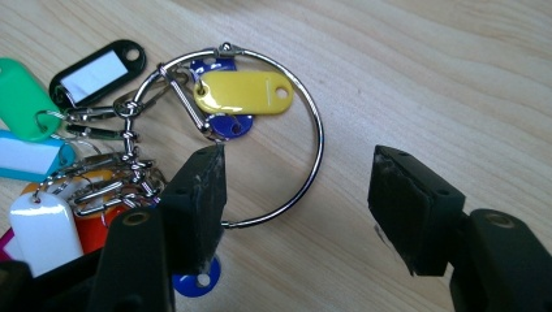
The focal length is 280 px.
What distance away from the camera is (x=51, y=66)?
0.139m

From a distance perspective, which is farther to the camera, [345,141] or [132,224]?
[345,141]

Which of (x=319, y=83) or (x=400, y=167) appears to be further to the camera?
(x=319, y=83)

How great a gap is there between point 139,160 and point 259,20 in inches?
3.69

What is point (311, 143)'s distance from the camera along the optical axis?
14.3 cm

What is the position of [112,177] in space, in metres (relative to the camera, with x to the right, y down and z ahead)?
(-0.071, 0.009, 0.123)

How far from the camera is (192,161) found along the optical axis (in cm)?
8.8

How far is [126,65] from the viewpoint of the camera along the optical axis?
5.45 inches

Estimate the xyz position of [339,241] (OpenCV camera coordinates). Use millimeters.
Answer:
(31, 42, 137)

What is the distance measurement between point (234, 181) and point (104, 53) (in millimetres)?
90

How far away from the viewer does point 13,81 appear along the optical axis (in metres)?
0.133

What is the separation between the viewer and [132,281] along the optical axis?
0.050 meters

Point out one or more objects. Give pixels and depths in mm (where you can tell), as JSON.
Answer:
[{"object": "yellow tag", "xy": [244, 92], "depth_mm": 135}, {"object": "large metal ring", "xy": [306, 150]}]

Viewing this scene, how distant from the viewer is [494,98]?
150 mm

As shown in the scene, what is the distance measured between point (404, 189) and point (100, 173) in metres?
0.122

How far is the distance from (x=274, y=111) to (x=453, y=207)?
90mm

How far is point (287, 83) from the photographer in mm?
142
